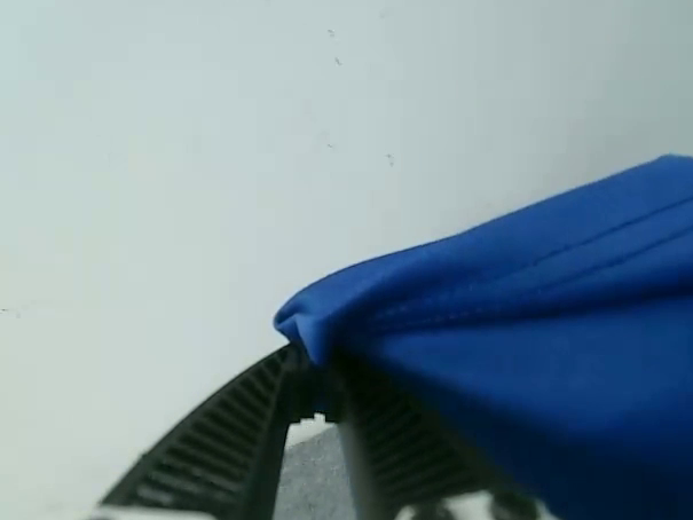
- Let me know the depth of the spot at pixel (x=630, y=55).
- Around 0.257 m.
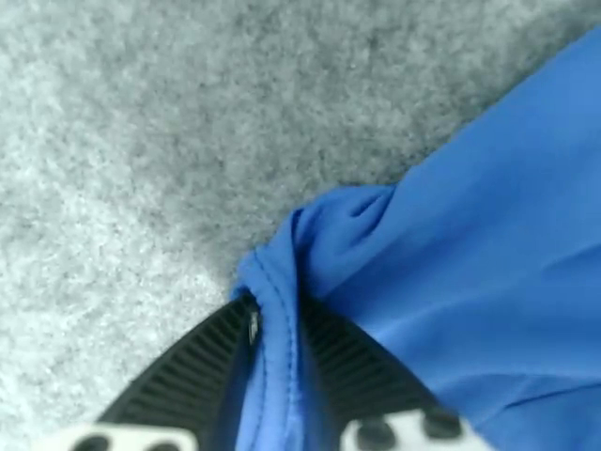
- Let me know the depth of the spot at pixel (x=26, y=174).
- Around 0.103 m.
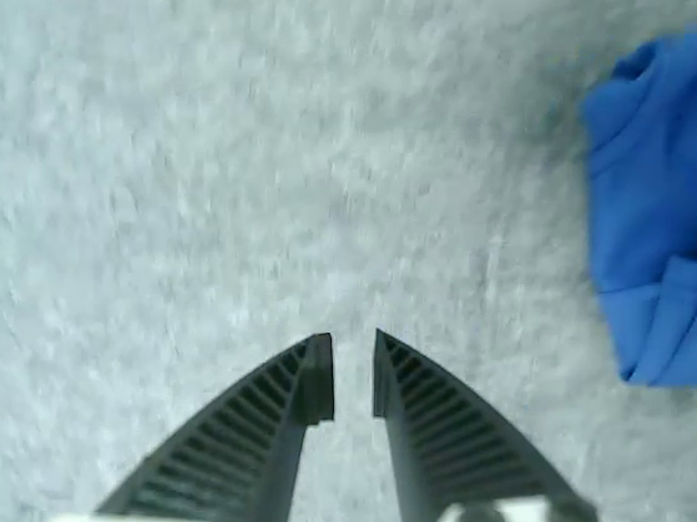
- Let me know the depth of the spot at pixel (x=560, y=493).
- Around 0.082 m.
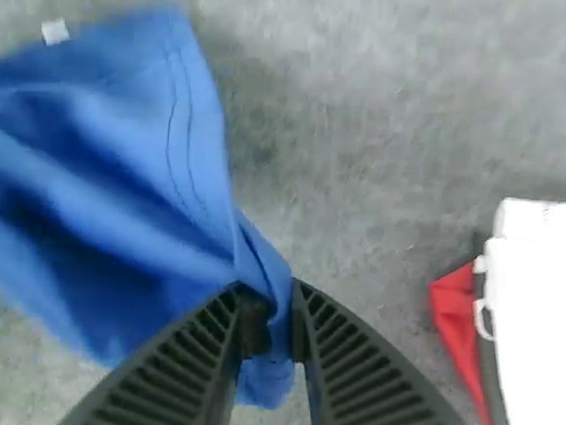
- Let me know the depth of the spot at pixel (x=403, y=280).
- Around 0.318 m.
